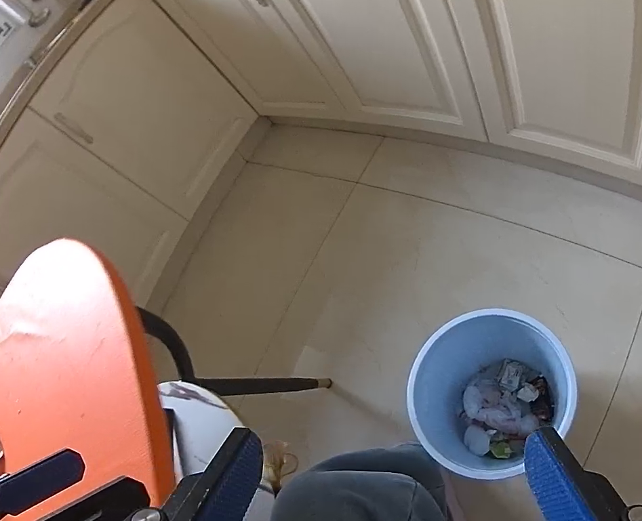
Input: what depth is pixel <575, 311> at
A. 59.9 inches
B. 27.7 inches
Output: B
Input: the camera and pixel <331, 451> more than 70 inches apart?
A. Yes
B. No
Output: B
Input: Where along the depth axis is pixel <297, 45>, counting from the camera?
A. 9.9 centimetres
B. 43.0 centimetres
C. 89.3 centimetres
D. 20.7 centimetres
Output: C
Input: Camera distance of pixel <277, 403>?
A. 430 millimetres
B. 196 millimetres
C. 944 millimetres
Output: C
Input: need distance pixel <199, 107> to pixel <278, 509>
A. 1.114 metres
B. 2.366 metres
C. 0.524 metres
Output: A
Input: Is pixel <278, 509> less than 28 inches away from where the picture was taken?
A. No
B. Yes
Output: B
